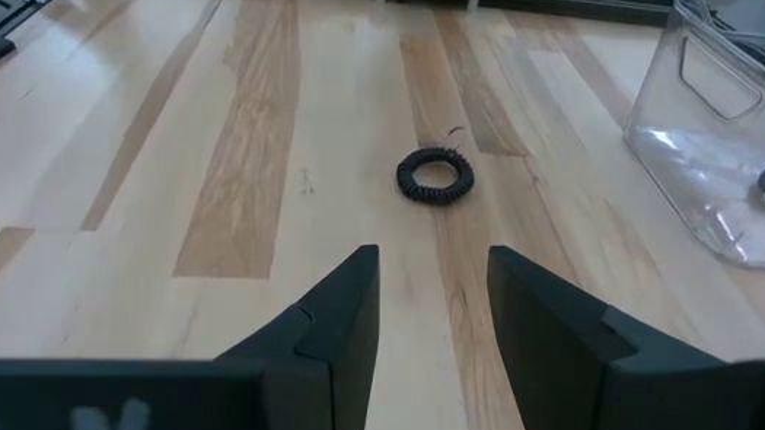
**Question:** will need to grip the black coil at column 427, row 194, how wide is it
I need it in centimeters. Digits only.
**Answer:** 4.9

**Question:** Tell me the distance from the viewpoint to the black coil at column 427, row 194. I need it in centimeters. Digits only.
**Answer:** 28.5

